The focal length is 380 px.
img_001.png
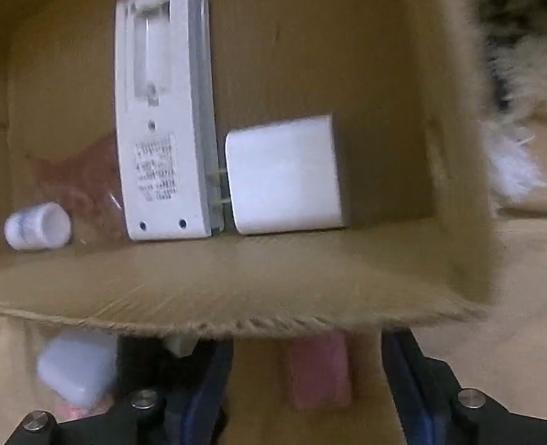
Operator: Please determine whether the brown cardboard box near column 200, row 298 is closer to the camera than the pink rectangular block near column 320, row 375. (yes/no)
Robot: yes
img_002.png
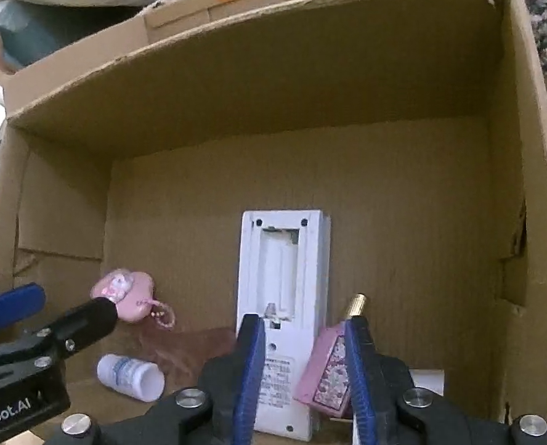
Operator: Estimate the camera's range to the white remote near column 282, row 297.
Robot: 0.189 meters
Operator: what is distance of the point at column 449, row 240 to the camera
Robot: 0.173 meters
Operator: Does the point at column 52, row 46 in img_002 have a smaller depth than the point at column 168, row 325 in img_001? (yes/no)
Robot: no
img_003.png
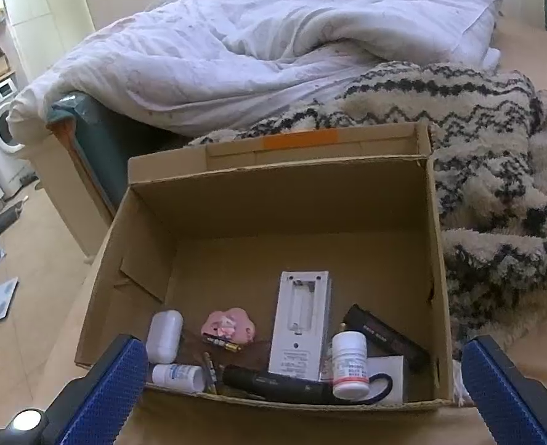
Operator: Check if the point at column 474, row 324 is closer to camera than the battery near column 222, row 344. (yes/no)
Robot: yes
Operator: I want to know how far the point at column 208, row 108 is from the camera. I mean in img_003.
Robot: 0.651 meters
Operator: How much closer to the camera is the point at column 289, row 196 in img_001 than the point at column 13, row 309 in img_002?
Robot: 0.045 meters
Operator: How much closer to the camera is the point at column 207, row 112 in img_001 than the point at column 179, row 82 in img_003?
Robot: 0.456 meters
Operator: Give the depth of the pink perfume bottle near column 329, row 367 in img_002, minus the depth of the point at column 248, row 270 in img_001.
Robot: 0.061 meters
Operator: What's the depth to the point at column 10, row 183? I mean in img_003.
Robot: 2.373 meters
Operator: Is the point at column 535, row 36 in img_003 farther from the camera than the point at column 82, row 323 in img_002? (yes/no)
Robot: yes
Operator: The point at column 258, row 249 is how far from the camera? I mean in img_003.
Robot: 0.394 meters
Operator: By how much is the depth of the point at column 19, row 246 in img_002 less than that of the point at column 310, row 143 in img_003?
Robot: 0.268 meters
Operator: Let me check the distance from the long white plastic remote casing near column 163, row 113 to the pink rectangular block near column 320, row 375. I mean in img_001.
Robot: 0.126 meters
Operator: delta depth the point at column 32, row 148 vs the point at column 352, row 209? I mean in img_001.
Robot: 0.074 meters
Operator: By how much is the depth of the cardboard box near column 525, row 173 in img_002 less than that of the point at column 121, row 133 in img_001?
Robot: 0.070 meters
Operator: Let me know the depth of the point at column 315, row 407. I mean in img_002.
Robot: 0.159 meters
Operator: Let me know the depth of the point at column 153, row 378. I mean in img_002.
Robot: 0.223 meters
